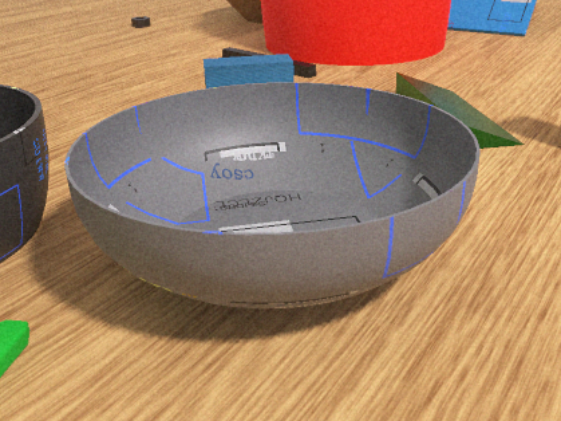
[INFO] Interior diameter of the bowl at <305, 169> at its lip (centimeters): 16.8 centimetres
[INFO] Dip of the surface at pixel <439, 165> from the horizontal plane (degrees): 64°
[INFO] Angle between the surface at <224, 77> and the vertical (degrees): 0°
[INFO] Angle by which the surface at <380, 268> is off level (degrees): 69°
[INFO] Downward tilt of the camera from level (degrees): 27°
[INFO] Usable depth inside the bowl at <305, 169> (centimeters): 4.9 centimetres
